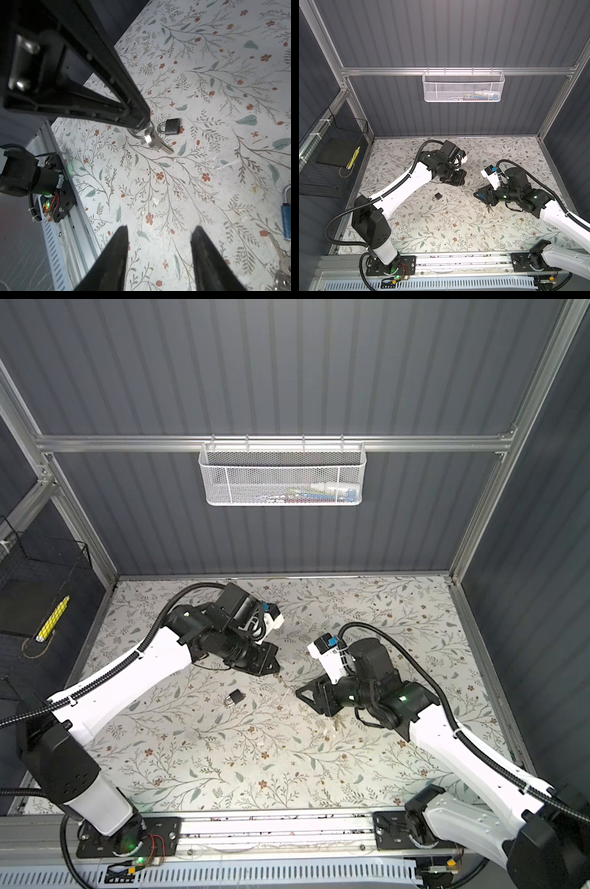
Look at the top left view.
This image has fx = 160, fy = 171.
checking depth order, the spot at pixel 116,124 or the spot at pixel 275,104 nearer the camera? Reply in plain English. The spot at pixel 116,124 sits closer.
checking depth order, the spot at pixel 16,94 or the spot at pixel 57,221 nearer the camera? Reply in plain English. The spot at pixel 16,94 sits closer.
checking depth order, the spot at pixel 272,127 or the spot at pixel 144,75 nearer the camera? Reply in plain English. The spot at pixel 272,127 sits closer.
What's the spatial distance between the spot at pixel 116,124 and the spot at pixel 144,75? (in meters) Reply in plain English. Close to 0.383 meters.
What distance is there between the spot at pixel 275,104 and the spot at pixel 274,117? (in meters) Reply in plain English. Estimated: 0.023 meters.
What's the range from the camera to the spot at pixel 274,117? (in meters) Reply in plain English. It's 0.240 meters away.
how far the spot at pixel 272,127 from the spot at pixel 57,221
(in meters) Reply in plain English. Around 0.490 meters, point to point.
